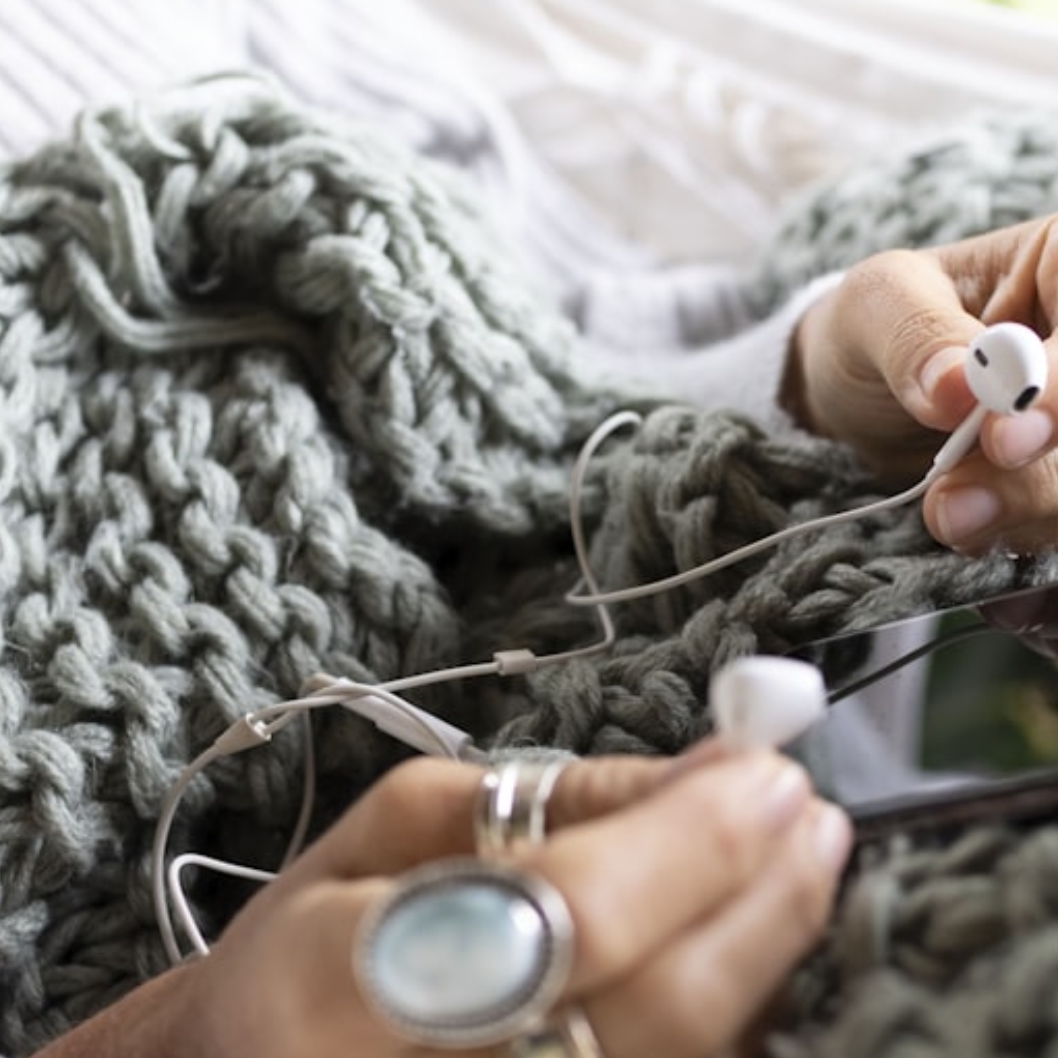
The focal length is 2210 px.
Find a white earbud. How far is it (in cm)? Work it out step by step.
Position in the image: (996, 384)
Edges: (934, 477), (1030, 328)
Apparent size = sqrt((1030 - 934)**2 + (477 - 328)**2) = 177 px
Real size ~ 3.5 cm
Distance = focal length * real size / apparent size = 2210 * 3.5 / 177 = 43.7 cm
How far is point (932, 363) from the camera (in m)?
0.476
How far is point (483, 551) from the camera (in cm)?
52.9
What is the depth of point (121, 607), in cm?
48.4
